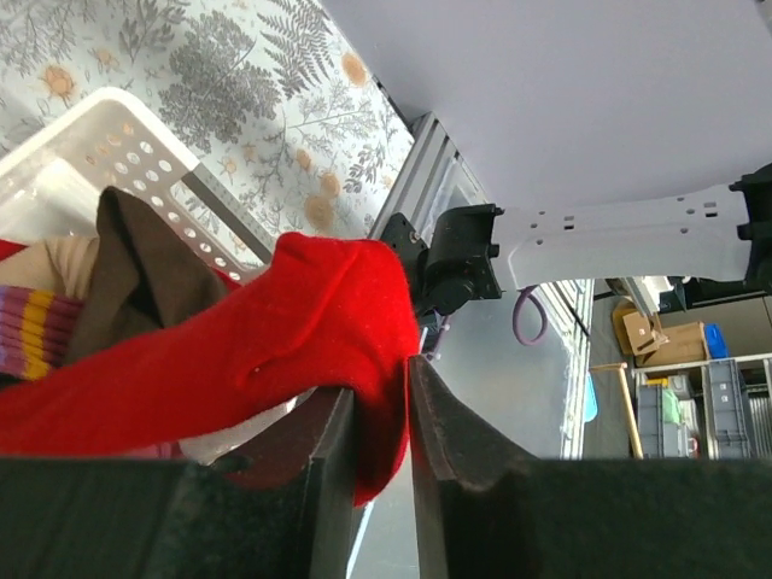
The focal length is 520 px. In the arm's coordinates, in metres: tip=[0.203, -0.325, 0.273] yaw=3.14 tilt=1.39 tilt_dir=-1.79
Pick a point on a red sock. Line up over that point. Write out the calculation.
Red sock: at (314, 328)
Going straight down, the gripper lands at: (54, 441)
Error right in the picture ≈ -0.028 m (measured in the arm's xy plane; from this camera angle, the point appears right of the landing spot)
Error up in the picture ≈ 0.001 m
Picture right, in the arm's axes = (cos(yaw), sin(yaw)) = (cos(3.14), sin(3.14)) = (-1.000, 0.002)
Picture up, in the arm's axes = (-sin(yaw), cos(yaw)) = (-0.002, -1.000)
Move = error right * picture right + error up * picture up = -0.028 * (-1.000, 0.002) + 0.001 * (-0.002, -1.000) = (0.028, -0.001) m
Target = tip + move = (0.203, -0.325) + (0.028, -0.001) = (0.231, -0.326) m
Distance to move = sqrt(0.028^2 + (-0.001)^2) = 0.028 m
Lined up already (within 0.02 m)? 0.028 >= 0.02, so no
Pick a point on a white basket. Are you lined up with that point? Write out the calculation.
White basket: at (107, 145)
Going straight down, the gripper lands at: (54, 441)
Error right in the picture ≈ -0.028 m (measured in the arm's xy plane; from this camera angle, the point appears right of the landing spot)
Error up in the picture ≈ 0.171 m
Picture right, in the arm's axes = (cos(yaw), sin(yaw)) = (cos(3.14), sin(3.14)) = (-1.000, 0.002)
Picture up, in the arm's axes = (-sin(yaw), cos(yaw)) = (-0.002, -1.000)
Move = error right * picture right + error up * picture up = -0.028 * (-1.000, 0.002) + 0.171 * (-0.002, -1.000) = (0.028, -0.171) m
Target = tip + move = (0.203, -0.325) + (0.028, -0.171) = (0.231, -0.496) m
Distance to move = sqrt(0.028^2 + (-0.171)^2) = 0.173 m
Lined up (within 0.02 m)? 0.173 >= 0.02, so no
